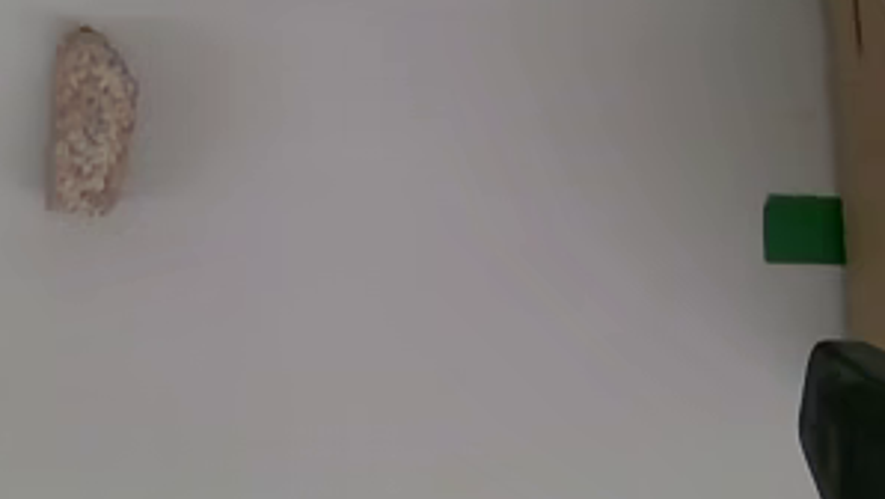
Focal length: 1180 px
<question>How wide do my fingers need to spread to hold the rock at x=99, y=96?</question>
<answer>2.8cm.</answer>
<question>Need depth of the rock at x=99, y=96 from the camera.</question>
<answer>39.5cm.</answer>
